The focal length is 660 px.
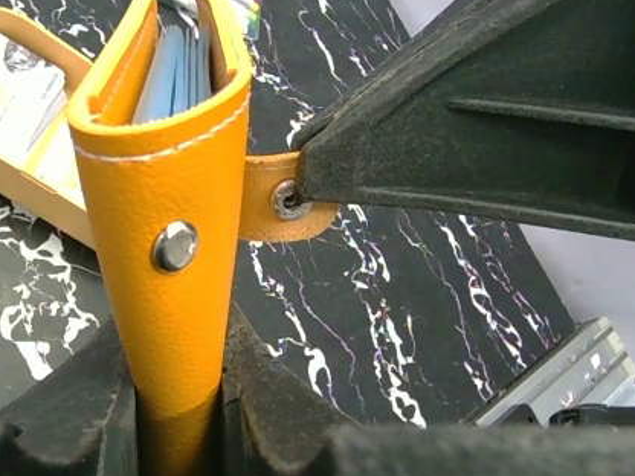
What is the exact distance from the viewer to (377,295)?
1.847 ft

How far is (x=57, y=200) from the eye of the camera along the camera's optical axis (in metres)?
0.369

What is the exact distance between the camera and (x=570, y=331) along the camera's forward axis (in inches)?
28.40

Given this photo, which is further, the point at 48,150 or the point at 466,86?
the point at 48,150

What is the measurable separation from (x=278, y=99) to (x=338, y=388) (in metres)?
0.249

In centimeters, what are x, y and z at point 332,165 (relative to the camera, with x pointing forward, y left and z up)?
(14.2, -0.2, 1.5)

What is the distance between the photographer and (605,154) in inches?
6.23

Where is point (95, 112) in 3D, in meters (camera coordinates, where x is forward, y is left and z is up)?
(0.078, 0.027, 0.016)

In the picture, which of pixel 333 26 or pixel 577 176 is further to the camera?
pixel 333 26

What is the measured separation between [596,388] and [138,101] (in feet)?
2.313

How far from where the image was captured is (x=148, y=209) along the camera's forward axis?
0.073 meters

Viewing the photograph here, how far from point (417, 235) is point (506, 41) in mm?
488

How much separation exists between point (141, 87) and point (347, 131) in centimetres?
5.6

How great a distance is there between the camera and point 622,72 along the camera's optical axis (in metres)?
0.151

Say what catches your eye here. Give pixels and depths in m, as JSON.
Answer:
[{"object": "credit cards", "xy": [2, 90], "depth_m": 0.379}, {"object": "card holder", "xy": [165, 167], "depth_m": 0.071}]

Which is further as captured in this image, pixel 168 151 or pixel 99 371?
pixel 99 371

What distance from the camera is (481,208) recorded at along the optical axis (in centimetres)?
15.2

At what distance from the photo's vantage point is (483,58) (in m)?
0.142
